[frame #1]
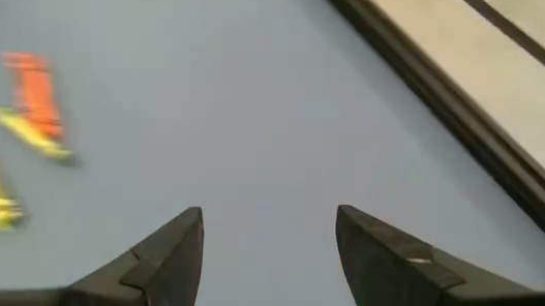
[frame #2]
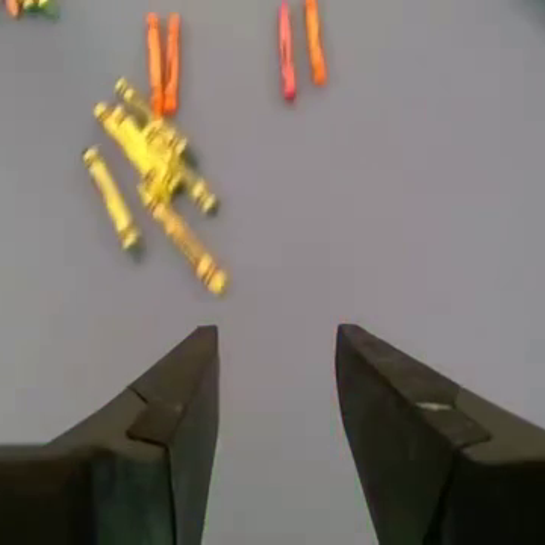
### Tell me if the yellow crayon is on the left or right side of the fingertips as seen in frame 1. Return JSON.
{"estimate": "left"}

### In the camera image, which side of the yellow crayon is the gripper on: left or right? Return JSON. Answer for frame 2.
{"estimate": "right"}

